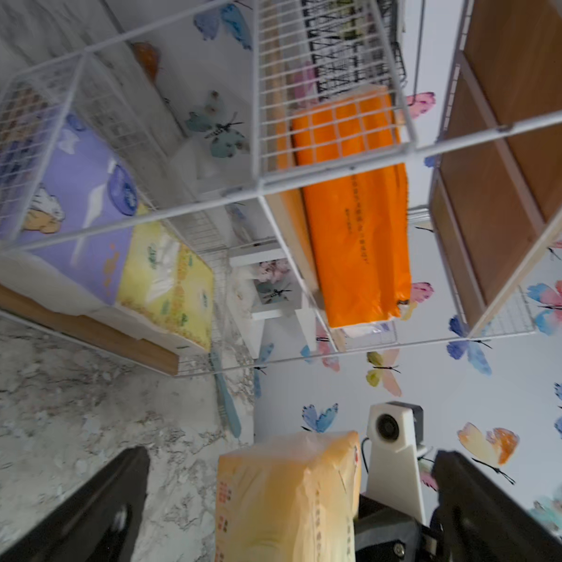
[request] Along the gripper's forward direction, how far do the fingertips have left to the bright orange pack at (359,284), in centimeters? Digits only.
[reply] 20.2
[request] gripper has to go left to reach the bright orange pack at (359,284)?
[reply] No.
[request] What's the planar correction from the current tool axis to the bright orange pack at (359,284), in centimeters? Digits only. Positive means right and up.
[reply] 6.5, -4.4
